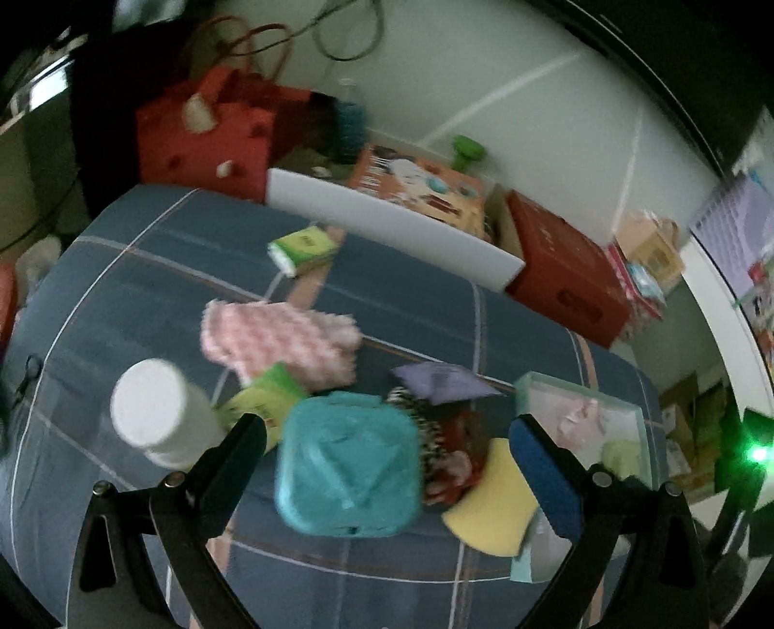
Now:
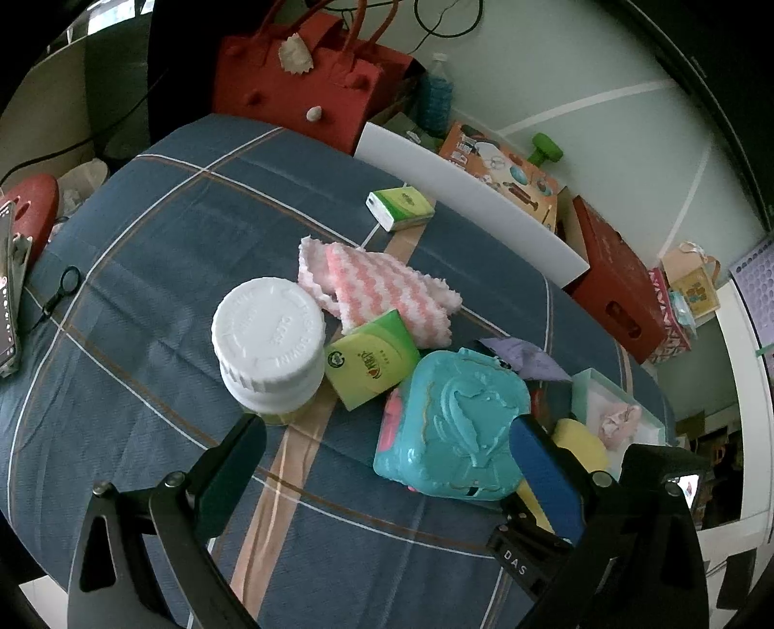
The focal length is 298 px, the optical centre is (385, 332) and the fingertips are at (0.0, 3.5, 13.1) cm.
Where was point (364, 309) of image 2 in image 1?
[258, 363]
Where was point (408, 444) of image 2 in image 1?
[283, 491]
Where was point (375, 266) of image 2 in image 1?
[267, 320]
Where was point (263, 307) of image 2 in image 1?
[143, 385]
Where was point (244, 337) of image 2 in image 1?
[132, 412]
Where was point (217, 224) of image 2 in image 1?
[139, 299]
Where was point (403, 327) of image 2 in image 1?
[291, 376]
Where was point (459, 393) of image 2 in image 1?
[324, 439]
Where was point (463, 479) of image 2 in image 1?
[340, 520]
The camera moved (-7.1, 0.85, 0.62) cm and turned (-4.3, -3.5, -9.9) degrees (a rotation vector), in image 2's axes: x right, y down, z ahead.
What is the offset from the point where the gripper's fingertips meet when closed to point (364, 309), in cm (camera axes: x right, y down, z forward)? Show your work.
Same point in image 1: (258, 363)
Lens distortion: too large to triangulate
Depth by eye ≈ 21.5 cm
Right of the camera = (x - centre x) · depth / focal length = (364 - 385) · 21.5 / 298 = -1.5 cm
Down from the camera = (y - centre y) · depth / focal length = (309 - 332) · 21.5 / 298 = -1.7 cm
From the fingertips = (right, down, depth) - fingertips = (-1.5, -1.7, 21.5) - (0.0, 3.5, 13.1) = (-1.5, -5.2, 8.4) cm
If I closed now, would that point be between the fingertips? no
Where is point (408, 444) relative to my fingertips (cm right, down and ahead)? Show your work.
Same point in image 1: (283, 491)
Lens distortion: too large to triangulate
Depth by eye ≈ 14.1 cm
Right of the camera ≈ 1.1 cm
Down from the camera ≈ 5.6 cm
From the fingertips = (right, down, depth) - fingertips = (1.1, 5.6, 14.1) - (0.0, 3.5, 13.1) = (1.1, 2.1, 1.0) cm
If I closed now, would that point be between the fingertips? no
